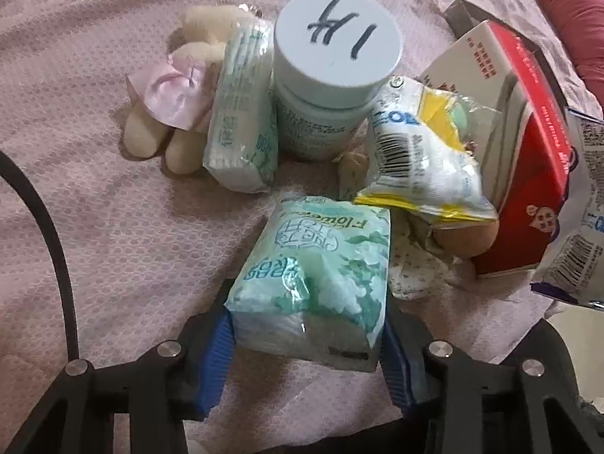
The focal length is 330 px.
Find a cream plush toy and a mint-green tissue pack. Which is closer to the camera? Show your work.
Cream plush toy: pixel (171, 94), depth ≈ 14.7 cm
Mint-green tissue pack: pixel (309, 294), depth ≈ 9.5 cm
Comparison: 9.5 < 14.7
Closer: mint-green tissue pack
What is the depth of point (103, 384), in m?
0.063
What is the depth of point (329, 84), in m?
0.106
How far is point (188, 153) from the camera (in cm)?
15.7
